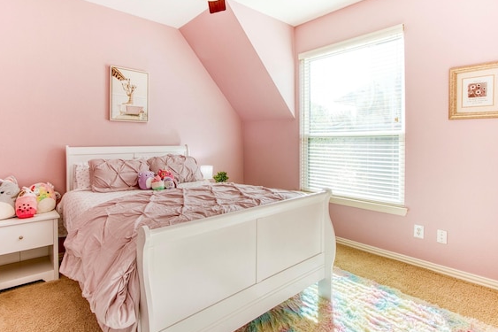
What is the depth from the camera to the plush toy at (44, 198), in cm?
250.4
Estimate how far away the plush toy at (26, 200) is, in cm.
231.6
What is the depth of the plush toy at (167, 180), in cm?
277.3
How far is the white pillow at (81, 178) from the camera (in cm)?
272.9
